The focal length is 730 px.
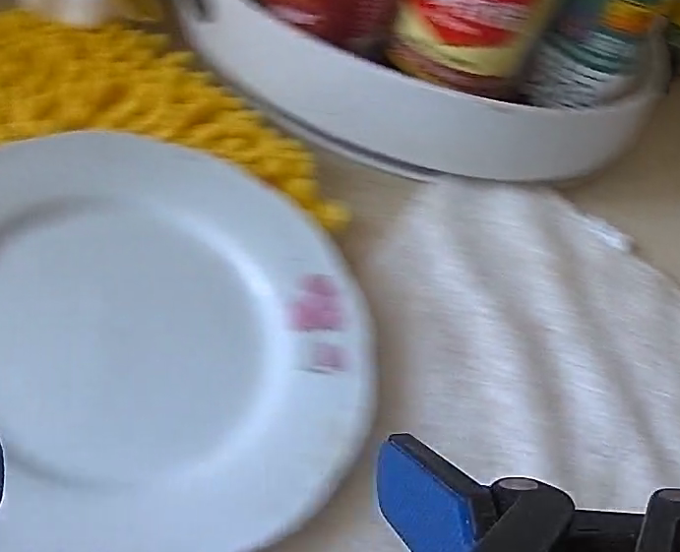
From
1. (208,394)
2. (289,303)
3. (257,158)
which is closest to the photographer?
(208,394)

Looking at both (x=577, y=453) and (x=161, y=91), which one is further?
(x=161, y=91)

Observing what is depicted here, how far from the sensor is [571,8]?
30.8 centimetres

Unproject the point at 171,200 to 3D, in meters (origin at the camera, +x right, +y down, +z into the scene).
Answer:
(-0.063, -0.029, 0.273)

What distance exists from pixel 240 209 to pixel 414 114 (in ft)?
0.300

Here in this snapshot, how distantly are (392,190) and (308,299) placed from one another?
9.6 cm

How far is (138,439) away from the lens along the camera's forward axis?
0.218m

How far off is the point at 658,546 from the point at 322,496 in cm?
14.5

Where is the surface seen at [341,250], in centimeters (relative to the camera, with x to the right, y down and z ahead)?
(0.1, -1.1, 30.5)

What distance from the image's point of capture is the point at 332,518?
0.738ft

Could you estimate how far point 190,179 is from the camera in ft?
0.918

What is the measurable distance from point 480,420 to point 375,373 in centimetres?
4.3

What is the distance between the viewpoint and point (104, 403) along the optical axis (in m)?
0.222

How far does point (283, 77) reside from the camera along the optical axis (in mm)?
327

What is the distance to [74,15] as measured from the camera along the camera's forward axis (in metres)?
0.331

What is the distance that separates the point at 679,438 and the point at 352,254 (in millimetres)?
161

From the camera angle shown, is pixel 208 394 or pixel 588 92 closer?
pixel 208 394

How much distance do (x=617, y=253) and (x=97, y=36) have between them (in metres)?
0.277

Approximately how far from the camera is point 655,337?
12.51 inches

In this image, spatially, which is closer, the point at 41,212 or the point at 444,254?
the point at 41,212

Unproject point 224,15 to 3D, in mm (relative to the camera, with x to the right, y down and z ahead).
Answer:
(-51, -123, 329)

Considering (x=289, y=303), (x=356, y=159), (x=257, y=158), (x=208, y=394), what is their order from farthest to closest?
(x=356, y=159), (x=257, y=158), (x=289, y=303), (x=208, y=394)

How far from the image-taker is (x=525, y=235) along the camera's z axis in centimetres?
33.5
